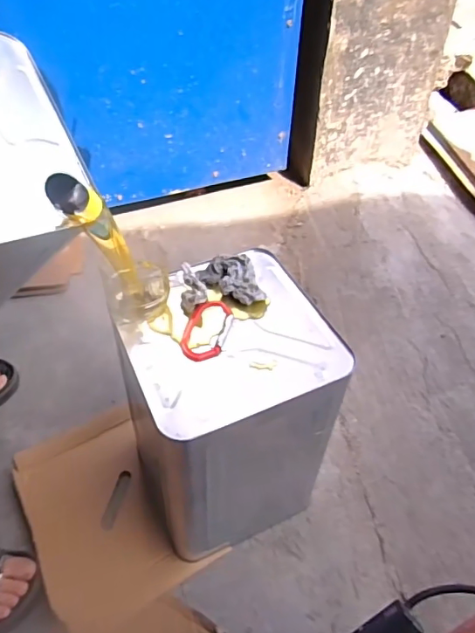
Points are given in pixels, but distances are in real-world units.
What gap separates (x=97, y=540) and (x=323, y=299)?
0.648 m

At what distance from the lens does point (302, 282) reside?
3.800 ft

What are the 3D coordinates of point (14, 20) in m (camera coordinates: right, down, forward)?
(-0.409, -0.544, 0.850)

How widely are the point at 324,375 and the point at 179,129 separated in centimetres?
82.0

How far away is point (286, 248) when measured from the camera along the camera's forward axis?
1.230 m

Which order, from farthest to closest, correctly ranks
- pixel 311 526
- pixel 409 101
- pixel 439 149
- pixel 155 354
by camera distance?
pixel 439 149
pixel 409 101
pixel 311 526
pixel 155 354

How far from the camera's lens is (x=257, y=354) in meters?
0.562

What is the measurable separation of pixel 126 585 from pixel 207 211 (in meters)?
0.906

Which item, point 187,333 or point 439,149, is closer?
point 187,333

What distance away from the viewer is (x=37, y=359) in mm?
1004

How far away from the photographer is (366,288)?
3.515ft

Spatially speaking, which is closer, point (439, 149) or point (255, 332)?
point (255, 332)

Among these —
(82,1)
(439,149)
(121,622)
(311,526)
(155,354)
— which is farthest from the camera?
(439,149)

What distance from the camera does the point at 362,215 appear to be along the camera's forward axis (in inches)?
47.26

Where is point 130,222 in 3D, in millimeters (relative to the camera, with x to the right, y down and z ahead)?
(-289, -256, 1296)

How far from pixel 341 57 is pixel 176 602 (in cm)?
112.3

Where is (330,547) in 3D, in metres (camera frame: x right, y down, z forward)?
(0.140, 0.348, 0.776)

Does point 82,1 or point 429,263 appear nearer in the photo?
point 82,1

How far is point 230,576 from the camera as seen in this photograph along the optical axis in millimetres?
731

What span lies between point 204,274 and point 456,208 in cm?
90.9

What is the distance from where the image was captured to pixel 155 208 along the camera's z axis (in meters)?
1.327

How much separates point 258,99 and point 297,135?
0.560 ft

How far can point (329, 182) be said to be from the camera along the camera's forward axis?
1.320 m
